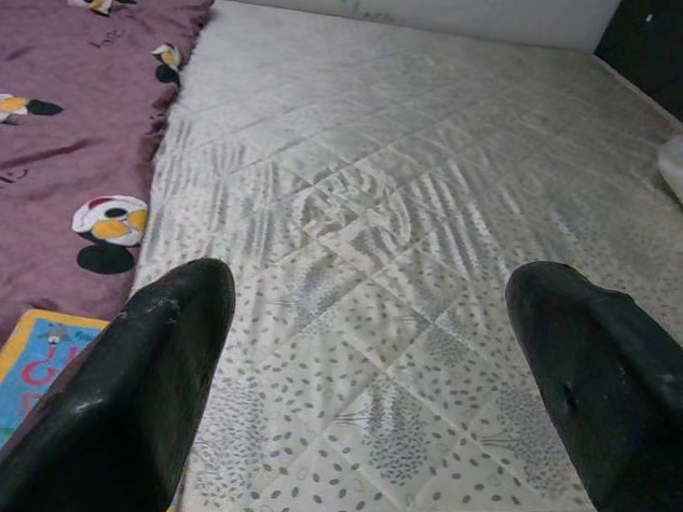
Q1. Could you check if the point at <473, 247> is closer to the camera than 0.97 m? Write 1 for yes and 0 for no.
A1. 1

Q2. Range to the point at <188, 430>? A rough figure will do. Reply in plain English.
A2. The z-distance from the camera to the point at <188, 430> is 0.08 m.

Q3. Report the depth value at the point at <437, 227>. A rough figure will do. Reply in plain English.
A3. The z-distance from the camera to the point at <437, 227> is 0.65 m.

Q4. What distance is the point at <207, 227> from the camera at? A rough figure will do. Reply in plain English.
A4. As far as I can tell, the point at <207, 227> is 0.58 m from the camera.

